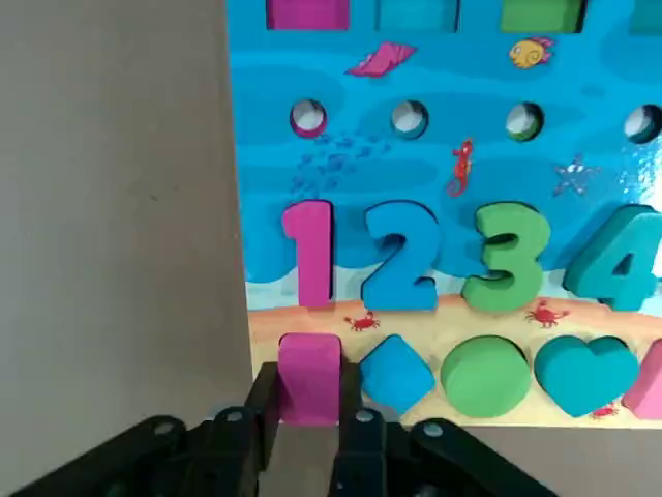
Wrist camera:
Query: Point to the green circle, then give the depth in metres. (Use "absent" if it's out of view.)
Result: <487, 371>, 0.15m
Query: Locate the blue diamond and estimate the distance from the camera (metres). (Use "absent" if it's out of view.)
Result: <398, 373>, 0.15m
